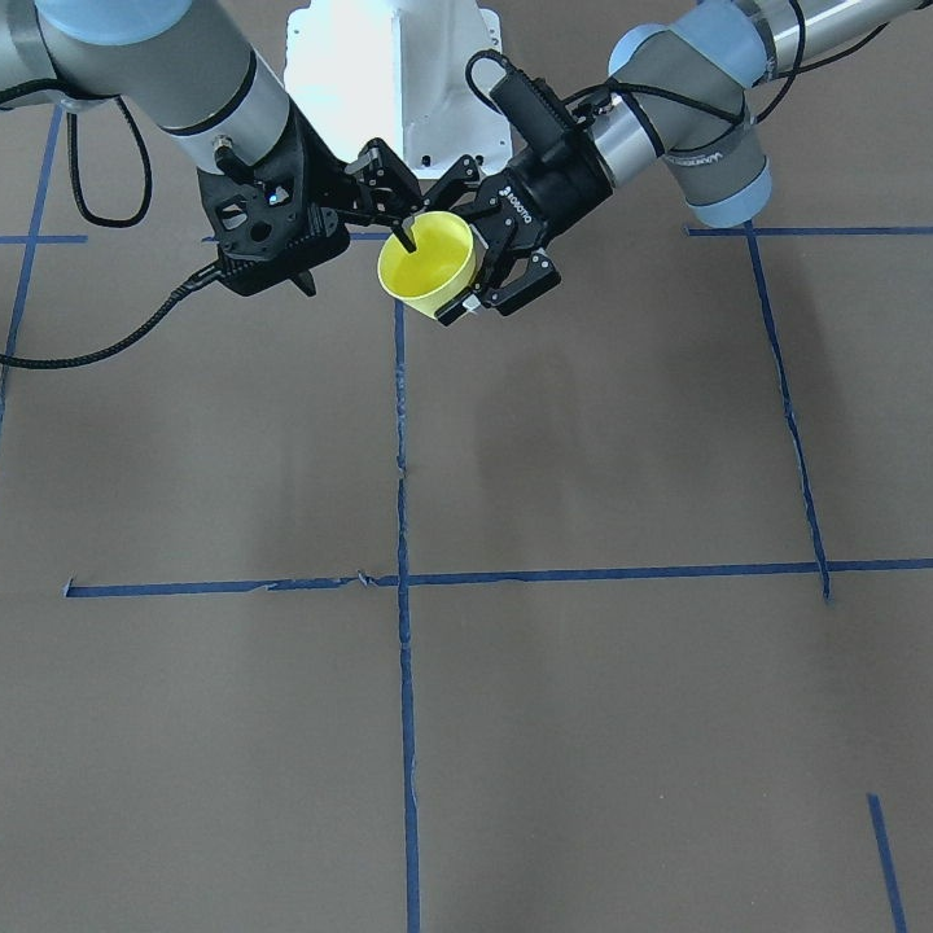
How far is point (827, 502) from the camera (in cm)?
88.6
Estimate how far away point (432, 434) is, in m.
0.895
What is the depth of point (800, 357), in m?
0.960
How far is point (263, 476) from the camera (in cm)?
87.5
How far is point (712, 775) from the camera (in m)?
0.777
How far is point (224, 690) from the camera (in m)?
0.785
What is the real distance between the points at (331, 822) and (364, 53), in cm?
77.8
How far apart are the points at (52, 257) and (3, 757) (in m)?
0.519
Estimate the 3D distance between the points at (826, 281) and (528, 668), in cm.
55.6
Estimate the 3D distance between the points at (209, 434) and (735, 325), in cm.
56.5
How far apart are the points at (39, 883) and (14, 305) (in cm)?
56.2
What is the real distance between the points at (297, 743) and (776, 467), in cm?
53.0
